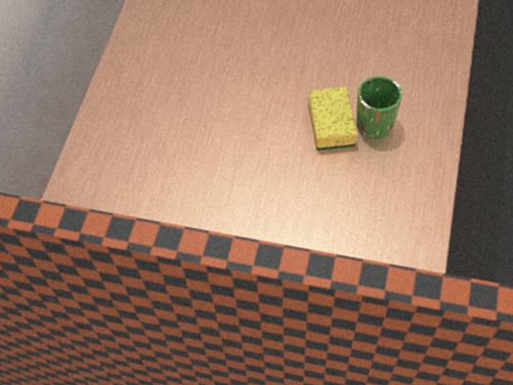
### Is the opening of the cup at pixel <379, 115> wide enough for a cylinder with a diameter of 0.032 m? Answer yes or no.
yes

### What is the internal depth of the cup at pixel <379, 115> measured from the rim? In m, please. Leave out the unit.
0.065

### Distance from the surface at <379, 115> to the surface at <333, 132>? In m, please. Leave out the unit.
0.070

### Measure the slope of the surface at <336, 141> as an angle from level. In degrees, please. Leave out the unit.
89

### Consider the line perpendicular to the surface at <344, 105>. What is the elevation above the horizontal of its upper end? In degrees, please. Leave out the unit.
89

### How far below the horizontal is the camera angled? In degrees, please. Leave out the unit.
58

